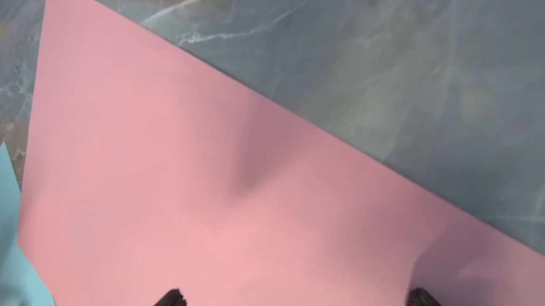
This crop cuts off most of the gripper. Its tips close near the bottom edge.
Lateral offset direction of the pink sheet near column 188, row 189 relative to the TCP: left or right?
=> I'm going with left.
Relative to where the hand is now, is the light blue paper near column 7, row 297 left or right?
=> The answer is left.
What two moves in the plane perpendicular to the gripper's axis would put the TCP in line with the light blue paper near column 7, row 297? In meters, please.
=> It's 0.278 m to the left and 0.144 m down in the gripper's frame.
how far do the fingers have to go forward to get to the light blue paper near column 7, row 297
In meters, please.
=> 0.106 m or so.
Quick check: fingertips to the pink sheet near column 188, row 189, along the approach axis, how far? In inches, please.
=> Looks like 2.2 in.
